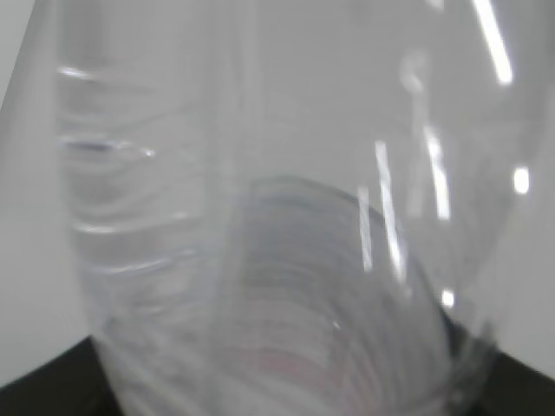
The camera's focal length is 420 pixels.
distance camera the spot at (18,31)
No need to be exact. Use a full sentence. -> The distance between the lens and the spot at (18,31) is 0.47 meters.
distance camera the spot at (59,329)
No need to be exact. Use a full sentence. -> The distance between the lens and the spot at (59,329) is 0.38 meters.
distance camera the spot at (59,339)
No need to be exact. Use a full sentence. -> The distance between the lens and the spot at (59,339) is 0.37 meters.
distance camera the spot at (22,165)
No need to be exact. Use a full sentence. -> The distance between the lens and the spot at (22,165) is 0.43 meters.
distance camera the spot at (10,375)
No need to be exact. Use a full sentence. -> The distance between the lens and the spot at (10,375) is 0.36 meters.
